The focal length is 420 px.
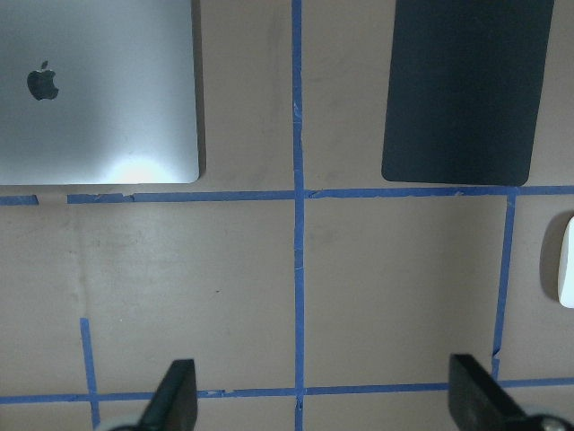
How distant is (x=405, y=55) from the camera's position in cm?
43.1

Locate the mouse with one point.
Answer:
[567,274]

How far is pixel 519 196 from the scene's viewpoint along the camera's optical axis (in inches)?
18.33

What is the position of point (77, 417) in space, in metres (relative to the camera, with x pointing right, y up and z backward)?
(-0.255, -0.243, -0.501)

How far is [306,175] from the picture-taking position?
17.86 inches

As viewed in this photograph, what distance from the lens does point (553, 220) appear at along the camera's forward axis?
1.550 feet

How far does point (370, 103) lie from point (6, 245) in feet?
1.400

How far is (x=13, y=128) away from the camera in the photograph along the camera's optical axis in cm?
42.6

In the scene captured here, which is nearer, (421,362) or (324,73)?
(324,73)

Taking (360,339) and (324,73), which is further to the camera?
(360,339)

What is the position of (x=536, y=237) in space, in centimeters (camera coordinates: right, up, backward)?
(28.3, -2.5, -47.6)

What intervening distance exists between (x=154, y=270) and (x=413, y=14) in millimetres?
387

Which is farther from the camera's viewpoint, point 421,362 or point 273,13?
point 421,362

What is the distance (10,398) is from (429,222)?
0.534m

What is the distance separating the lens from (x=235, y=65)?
0.429m

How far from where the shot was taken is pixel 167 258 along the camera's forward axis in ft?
1.532

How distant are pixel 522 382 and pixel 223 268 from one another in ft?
1.284

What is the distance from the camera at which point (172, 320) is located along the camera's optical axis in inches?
18.95
